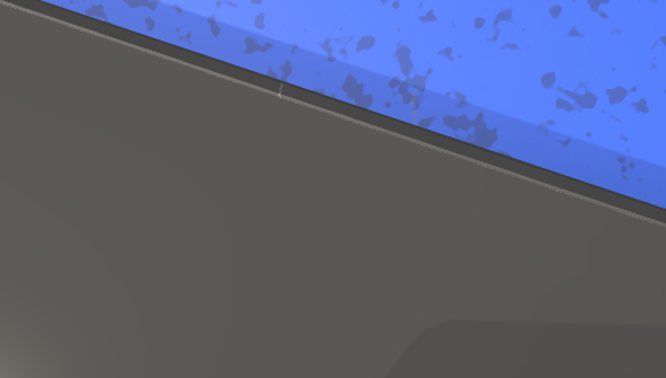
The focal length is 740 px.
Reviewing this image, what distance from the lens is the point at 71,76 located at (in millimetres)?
116

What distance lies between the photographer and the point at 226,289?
11.6cm

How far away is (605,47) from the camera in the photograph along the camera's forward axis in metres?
0.110

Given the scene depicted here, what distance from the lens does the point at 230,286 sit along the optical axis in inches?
4.58

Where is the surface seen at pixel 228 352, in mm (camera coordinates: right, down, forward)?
(-17, 26, 118)

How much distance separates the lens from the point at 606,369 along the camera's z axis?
0.354 feet

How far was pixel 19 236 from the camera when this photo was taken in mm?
121

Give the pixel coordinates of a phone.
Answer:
[285,290]

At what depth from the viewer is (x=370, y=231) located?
11.1 centimetres

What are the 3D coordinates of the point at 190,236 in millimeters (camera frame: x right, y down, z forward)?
(-22, 8, 116)

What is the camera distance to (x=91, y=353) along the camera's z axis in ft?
0.401
